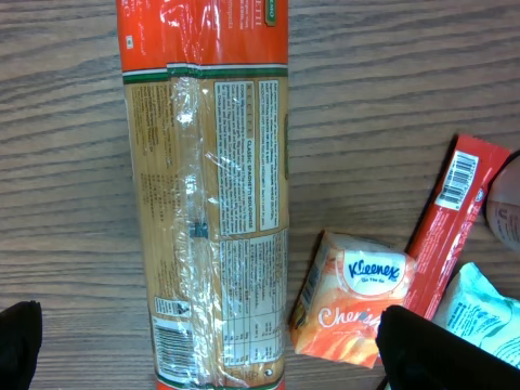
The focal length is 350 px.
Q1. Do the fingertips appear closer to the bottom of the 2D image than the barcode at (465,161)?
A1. Yes.

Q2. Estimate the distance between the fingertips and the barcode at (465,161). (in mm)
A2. 185 mm.

